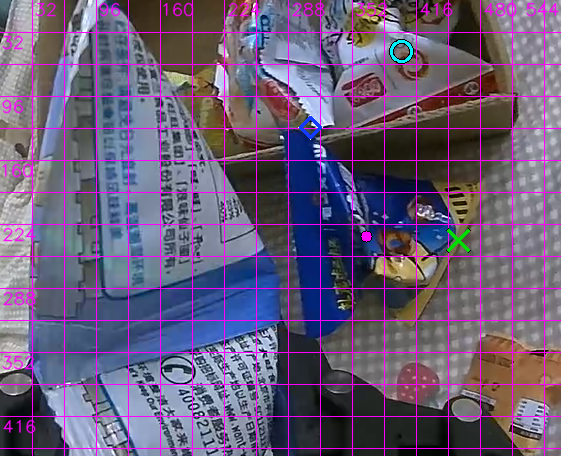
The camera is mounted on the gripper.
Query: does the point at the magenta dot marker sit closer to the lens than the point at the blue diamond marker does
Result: Yep
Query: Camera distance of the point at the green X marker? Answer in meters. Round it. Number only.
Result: 0.19
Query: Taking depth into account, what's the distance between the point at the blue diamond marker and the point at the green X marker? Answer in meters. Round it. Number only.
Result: 0.09
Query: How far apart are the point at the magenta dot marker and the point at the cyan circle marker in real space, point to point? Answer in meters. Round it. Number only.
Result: 0.09
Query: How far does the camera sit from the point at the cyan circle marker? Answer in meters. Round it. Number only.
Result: 0.19
